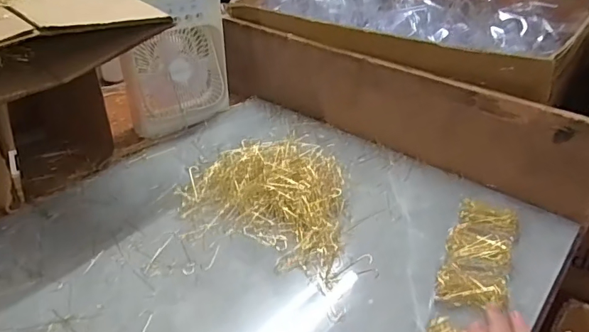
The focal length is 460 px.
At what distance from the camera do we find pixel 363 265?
0.555 m

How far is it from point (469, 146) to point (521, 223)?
0.137m

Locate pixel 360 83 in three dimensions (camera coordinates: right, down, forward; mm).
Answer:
(111, -139, 768)

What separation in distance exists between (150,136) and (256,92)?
24.6 cm

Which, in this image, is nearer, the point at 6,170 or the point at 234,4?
the point at 6,170

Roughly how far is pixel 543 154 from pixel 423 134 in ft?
0.581

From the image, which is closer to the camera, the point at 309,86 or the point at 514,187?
the point at 514,187

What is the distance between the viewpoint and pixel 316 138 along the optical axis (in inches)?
31.05

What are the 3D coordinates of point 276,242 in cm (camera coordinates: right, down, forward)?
(-2.4, 9.6, 58.5)

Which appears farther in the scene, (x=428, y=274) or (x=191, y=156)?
(x=191, y=156)

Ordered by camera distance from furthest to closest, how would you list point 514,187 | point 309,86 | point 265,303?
point 309,86 > point 514,187 > point 265,303

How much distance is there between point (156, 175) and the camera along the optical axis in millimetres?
706

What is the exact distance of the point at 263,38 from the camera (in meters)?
0.868

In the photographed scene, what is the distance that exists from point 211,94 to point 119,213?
338 millimetres

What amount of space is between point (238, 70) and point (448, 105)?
460 millimetres

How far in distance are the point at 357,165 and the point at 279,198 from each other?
177mm

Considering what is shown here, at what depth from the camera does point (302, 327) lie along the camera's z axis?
1.579ft

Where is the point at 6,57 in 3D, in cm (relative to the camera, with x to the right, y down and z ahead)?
(-36.6, -13.7, 56.6)

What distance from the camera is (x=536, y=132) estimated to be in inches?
23.92

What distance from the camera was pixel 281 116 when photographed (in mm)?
889

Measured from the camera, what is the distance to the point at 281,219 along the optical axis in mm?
607

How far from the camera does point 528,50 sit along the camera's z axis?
805mm

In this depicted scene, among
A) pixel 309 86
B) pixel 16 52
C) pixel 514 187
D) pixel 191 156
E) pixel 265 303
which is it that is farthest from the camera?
pixel 309 86
